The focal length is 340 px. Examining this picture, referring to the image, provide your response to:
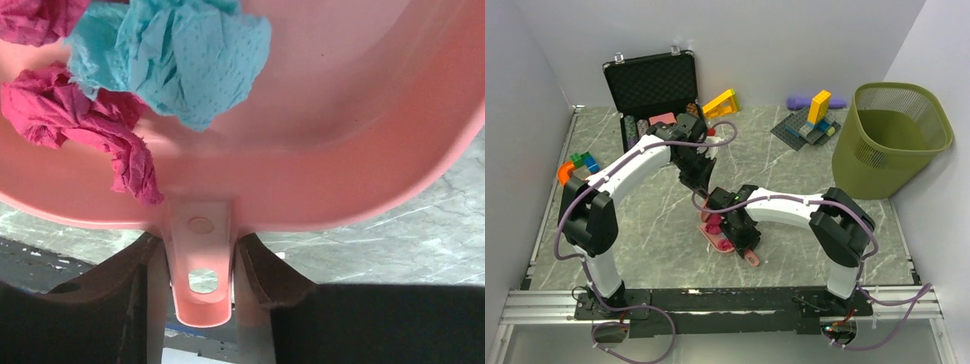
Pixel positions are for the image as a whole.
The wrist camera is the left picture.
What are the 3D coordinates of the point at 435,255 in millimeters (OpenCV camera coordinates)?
(107, 41, 198)

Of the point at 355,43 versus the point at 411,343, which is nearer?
the point at 411,343

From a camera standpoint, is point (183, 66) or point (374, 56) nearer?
point (183, 66)

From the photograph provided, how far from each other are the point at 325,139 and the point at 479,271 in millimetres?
159

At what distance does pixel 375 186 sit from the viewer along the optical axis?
11.0 cm

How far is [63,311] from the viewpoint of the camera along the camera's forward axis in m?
0.042

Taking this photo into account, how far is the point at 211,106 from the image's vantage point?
0.091 m

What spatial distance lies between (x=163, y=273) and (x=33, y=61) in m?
0.077

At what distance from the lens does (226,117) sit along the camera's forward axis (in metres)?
0.116

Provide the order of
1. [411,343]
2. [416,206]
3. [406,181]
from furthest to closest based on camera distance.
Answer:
[416,206] > [406,181] > [411,343]

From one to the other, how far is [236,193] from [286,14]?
2.30 inches

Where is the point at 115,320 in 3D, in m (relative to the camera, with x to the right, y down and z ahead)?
(-0.023, 0.026, 0.061)

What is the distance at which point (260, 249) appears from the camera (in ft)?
0.338

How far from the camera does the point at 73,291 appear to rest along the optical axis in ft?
0.214

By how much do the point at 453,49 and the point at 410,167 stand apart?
32 millimetres

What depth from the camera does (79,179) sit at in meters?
0.112

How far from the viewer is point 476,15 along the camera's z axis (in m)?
0.083
